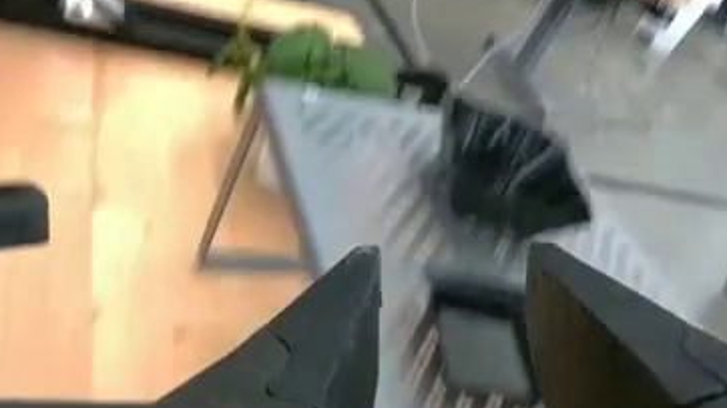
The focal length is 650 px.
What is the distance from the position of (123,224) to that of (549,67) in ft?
11.112

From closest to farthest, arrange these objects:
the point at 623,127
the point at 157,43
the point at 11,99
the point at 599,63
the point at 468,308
the point at 468,308
the point at 11,99
the point at 157,43
the point at 623,127
the point at 599,63

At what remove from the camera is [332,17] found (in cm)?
83.3

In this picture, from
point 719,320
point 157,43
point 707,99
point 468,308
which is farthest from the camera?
point 707,99

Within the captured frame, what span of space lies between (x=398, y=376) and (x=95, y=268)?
0.249 meters

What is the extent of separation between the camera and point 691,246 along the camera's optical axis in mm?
2689

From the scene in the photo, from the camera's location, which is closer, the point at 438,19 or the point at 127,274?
the point at 127,274

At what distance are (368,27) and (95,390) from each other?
2.738m

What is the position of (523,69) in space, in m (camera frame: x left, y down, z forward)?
(-0.790, -0.665, 3.148)

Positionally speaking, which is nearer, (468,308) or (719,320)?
(468,308)

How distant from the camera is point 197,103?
591 mm

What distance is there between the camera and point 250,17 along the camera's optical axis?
71.9cm

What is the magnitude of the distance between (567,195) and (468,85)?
2638 mm

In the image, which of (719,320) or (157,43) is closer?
(157,43)

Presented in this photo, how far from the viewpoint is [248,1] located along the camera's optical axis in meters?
0.756

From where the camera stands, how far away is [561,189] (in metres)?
0.378

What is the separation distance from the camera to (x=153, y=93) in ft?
1.894

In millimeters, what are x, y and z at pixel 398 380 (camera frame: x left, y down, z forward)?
(-14, 68, 257)

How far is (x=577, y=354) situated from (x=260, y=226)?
440 mm

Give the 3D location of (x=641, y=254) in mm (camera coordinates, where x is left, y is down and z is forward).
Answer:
(-174, 31, 404)

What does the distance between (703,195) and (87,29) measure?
3.156 metres

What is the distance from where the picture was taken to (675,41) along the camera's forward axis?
4442 mm

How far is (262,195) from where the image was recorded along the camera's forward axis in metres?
0.536
